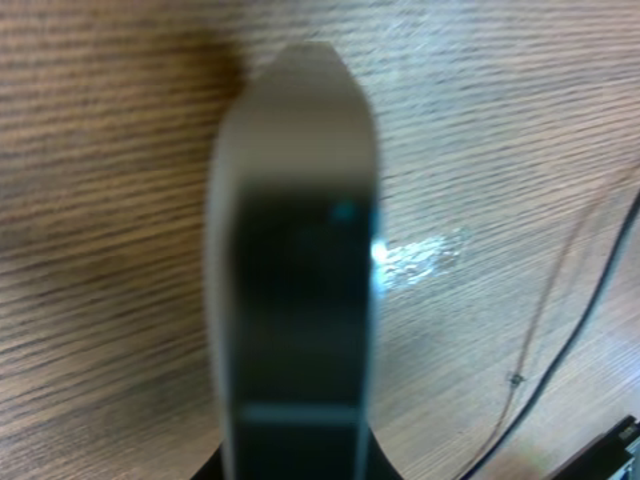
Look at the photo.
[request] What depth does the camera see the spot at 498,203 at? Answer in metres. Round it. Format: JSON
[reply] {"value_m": 0.15}
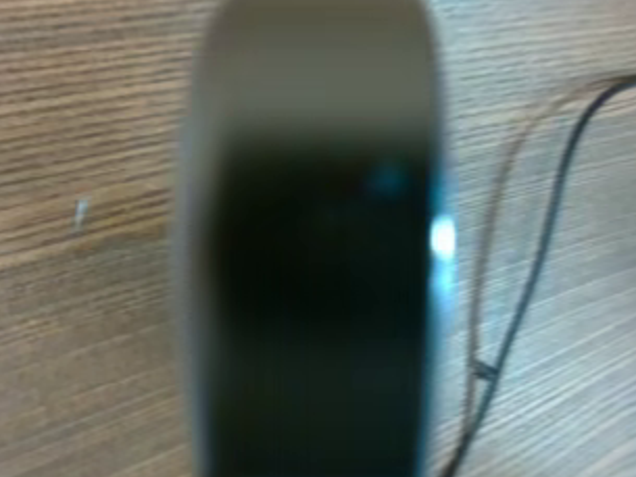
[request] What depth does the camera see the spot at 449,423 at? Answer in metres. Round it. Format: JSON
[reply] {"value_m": 0.30}
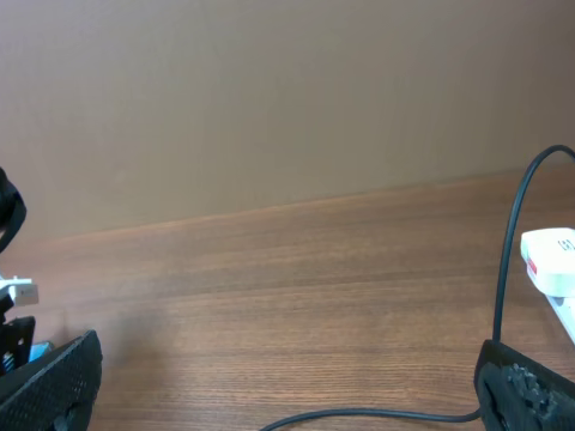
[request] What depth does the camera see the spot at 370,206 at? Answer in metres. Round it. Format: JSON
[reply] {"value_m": 0.57}
